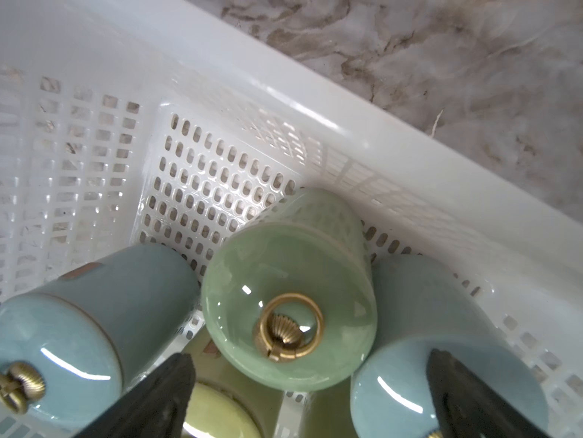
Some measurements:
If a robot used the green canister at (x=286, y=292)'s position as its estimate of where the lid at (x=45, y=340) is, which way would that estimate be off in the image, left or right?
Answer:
Right.
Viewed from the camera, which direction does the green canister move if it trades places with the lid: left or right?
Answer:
Left.
